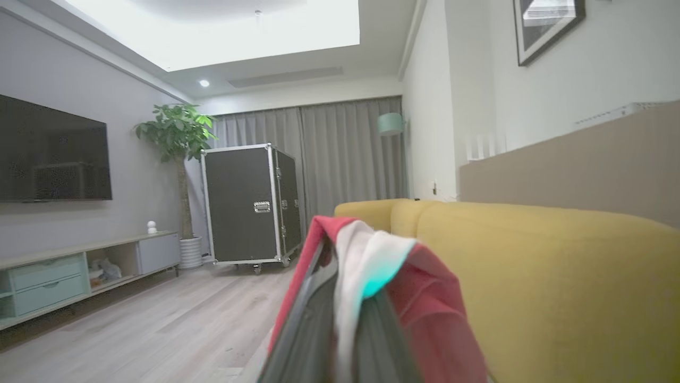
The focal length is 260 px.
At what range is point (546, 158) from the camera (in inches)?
33.02

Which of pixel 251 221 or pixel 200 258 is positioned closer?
pixel 251 221

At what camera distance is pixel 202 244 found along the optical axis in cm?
352.3

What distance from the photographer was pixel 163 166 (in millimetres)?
3062

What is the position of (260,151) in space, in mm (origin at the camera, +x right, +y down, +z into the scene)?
(-768, -589, 2505)

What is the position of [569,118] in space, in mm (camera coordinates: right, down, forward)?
(930, -383, 1030)

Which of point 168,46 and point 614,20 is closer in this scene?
point 614,20

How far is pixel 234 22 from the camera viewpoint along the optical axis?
225.7cm

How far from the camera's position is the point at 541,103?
3.918 ft

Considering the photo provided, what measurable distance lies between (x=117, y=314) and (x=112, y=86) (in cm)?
213.8

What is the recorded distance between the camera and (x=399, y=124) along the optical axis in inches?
116.43

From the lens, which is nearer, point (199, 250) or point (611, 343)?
point (611, 343)

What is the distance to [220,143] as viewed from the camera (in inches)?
145.92

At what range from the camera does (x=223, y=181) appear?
8.372ft

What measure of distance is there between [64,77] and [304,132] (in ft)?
7.771

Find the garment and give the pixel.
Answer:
(435,314)

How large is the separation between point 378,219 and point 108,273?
2.451 m

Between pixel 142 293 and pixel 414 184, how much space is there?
2.901m
